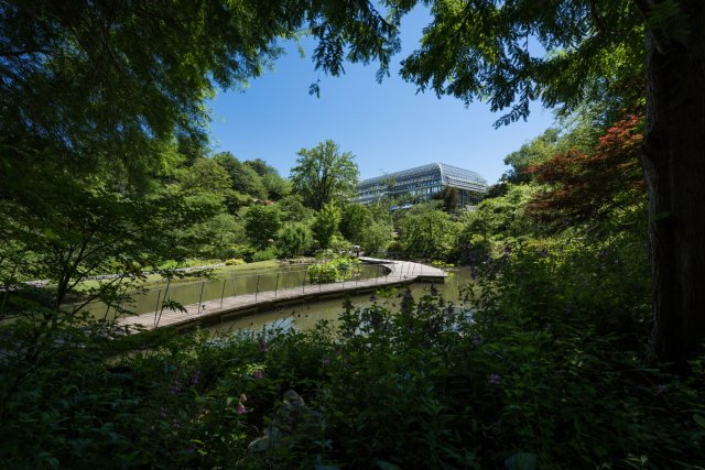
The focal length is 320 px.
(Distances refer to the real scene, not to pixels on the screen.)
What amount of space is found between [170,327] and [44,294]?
4.48 ft

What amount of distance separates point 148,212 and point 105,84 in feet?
5.58

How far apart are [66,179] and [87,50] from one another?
61.2 inches

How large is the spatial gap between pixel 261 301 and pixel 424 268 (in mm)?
9892

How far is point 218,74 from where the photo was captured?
3.38 meters

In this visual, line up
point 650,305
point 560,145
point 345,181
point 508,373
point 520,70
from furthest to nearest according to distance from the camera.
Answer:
point 345,181 > point 560,145 > point 520,70 > point 650,305 > point 508,373

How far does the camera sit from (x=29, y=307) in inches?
52.2

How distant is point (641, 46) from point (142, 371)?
4.87 metres

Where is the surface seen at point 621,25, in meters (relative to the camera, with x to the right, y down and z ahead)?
(2.25, -1.75, 2.64)

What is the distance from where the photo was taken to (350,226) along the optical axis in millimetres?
27516

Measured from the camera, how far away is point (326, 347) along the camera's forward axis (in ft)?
10.3

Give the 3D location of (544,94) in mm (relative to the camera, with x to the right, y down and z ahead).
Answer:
(2093, -1536, 3441)

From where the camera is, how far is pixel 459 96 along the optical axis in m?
3.43

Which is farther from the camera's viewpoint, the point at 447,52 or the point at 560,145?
the point at 560,145

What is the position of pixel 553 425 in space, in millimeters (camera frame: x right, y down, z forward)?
(742, 703, 1166)

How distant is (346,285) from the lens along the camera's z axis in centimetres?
1105

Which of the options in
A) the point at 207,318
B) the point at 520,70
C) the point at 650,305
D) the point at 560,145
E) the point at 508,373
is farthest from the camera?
the point at 560,145

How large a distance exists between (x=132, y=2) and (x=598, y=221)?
8090 millimetres

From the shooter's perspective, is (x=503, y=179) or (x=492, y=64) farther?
(x=503, y=179)

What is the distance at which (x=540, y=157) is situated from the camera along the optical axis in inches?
818

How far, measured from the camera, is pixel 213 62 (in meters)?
3.27

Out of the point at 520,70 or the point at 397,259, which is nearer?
the point at 520,70

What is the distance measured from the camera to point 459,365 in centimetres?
166
